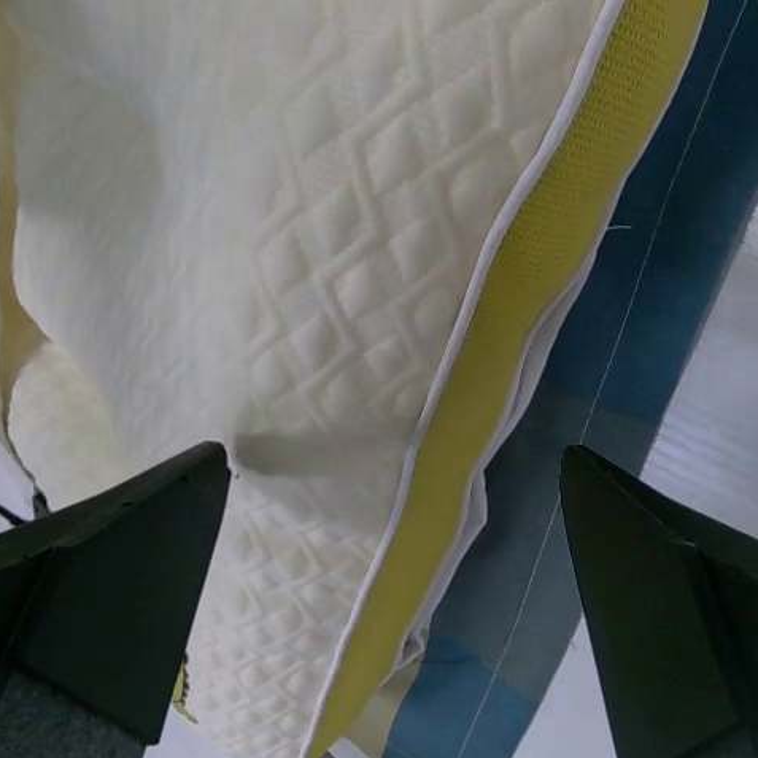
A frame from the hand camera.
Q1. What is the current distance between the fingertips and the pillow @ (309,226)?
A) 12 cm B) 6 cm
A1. B

